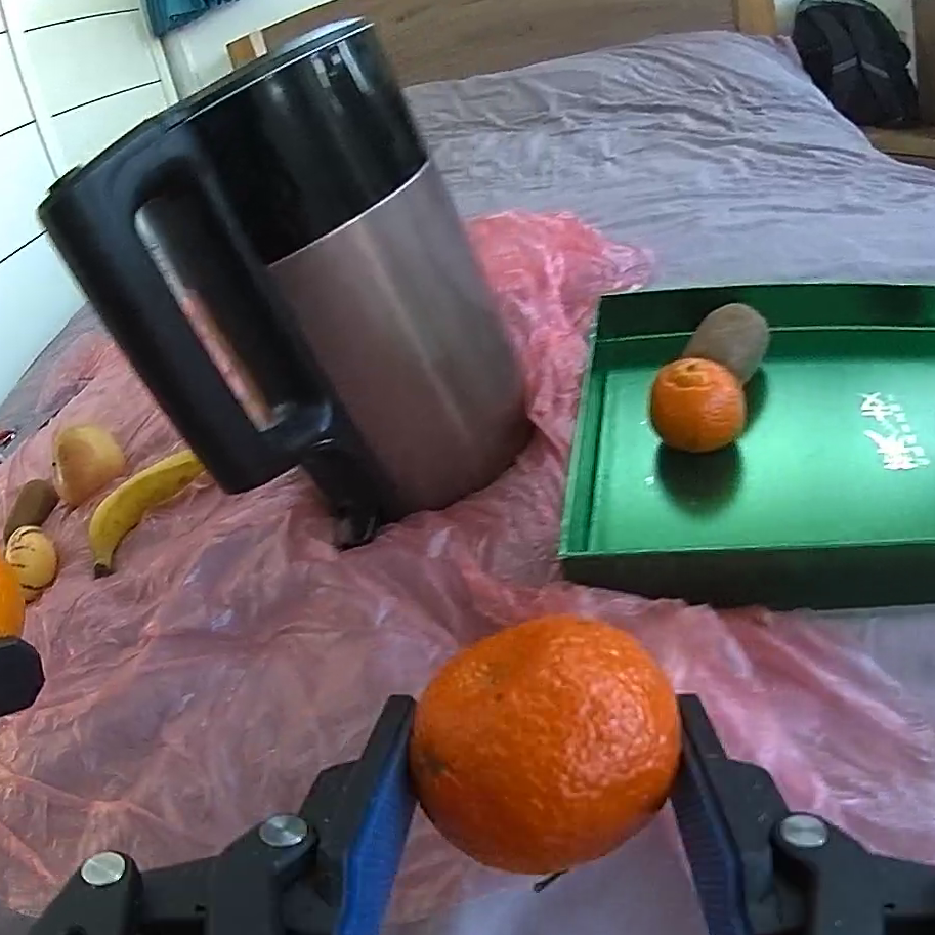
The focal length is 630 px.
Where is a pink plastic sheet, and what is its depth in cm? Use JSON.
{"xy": [239, 655], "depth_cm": 25.8}
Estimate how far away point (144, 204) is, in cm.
15.6
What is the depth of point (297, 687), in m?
0.232
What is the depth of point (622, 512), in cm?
27.4
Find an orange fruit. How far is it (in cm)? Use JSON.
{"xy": [546, 734], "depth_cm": 8.9}
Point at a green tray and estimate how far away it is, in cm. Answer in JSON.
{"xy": [858, 490], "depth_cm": 25.3}
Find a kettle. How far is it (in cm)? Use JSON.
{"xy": [266, 244], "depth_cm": 20.7}
